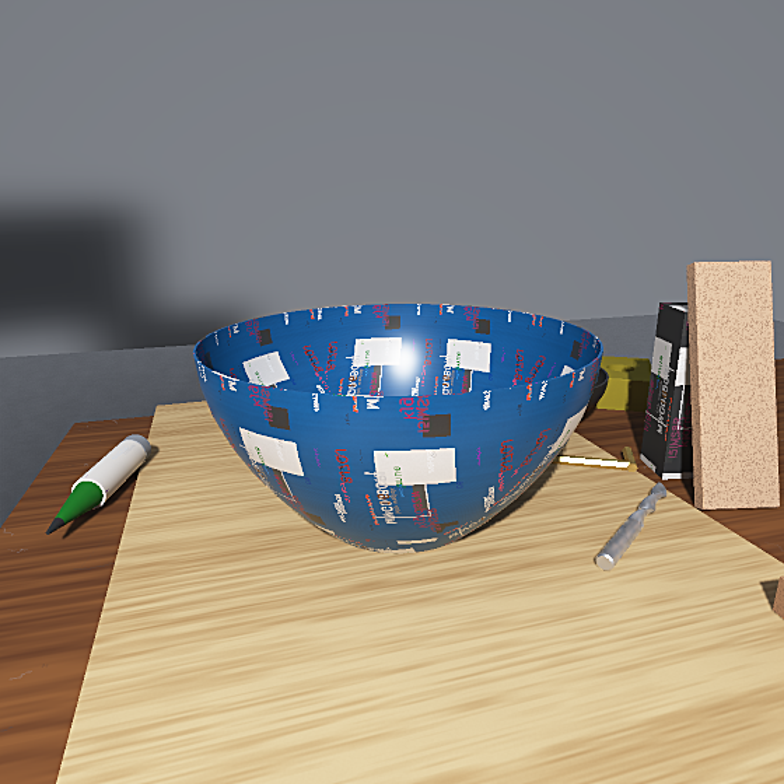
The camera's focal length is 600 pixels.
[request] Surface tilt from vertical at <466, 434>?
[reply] 14 deg.
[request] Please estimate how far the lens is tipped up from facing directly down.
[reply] 72 deg.
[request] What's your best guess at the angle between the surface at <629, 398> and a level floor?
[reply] 90 deg.
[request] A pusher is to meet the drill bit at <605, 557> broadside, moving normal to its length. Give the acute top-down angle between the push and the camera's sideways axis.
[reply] 39 deg.
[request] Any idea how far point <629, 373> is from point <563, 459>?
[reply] 15.5 centimeters.
